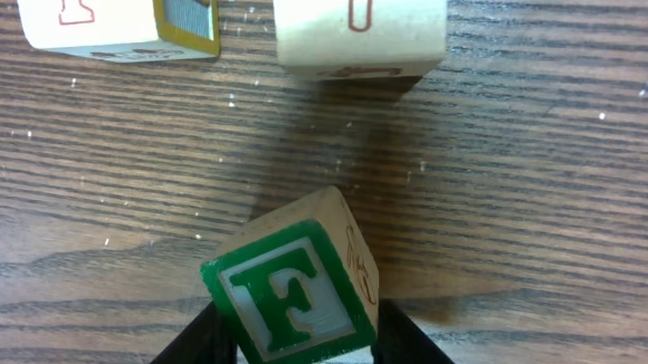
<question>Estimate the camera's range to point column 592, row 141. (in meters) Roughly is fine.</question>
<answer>0.09 meters</answer>
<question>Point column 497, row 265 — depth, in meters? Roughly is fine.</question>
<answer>0.10 meters</answer>
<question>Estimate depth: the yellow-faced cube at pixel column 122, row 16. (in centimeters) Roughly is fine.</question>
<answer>7 centimeters</answer>
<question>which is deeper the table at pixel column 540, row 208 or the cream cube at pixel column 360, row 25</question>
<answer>the table</answer>
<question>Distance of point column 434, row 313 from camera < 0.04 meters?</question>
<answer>no</answer>
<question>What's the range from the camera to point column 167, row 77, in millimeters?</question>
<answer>102 millimeters</answer>
